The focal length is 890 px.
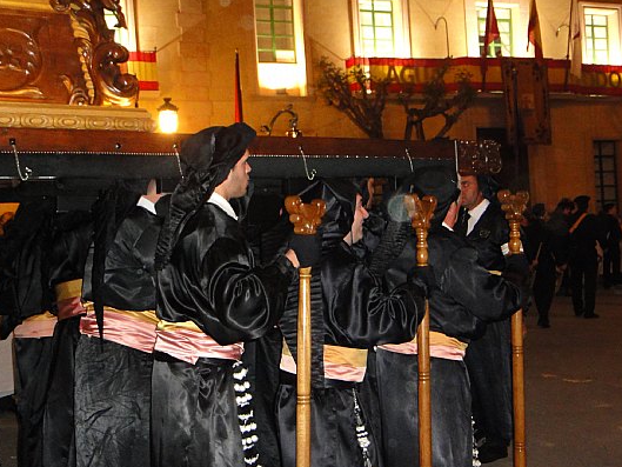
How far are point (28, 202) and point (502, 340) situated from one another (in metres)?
3.20

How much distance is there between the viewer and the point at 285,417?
380 cm

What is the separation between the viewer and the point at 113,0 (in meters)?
4.10

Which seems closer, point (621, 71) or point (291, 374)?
point (291, 374)

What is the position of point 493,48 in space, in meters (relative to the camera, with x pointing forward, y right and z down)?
(23.13, 4.73, -4.79)

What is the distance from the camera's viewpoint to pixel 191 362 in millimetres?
3587

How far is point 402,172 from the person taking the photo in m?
4.60

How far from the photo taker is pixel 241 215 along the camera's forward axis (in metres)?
4.32

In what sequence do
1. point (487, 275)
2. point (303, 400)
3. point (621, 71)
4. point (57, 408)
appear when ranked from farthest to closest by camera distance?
point (621, 71) > point (57, 408) > point (487, 275) > point (303, 400)

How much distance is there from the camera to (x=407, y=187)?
14.1 feet

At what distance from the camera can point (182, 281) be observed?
11.3 ft

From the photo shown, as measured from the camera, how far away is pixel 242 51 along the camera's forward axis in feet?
65.0

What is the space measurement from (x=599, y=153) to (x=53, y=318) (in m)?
22.1

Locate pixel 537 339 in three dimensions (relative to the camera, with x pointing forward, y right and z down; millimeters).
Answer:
(11408, 2908, 1357)

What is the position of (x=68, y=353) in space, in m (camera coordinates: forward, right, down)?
(5.06, -1.39, 0.69)

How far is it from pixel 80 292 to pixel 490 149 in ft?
7.97

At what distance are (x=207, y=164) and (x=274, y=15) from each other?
58.5 feet

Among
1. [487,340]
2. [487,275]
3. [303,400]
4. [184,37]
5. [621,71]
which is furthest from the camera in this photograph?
[621,71]

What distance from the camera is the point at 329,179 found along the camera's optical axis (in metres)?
4.16

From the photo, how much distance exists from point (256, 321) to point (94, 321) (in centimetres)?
142

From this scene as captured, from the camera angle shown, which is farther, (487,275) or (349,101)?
(349,101)

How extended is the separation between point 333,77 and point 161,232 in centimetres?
1690
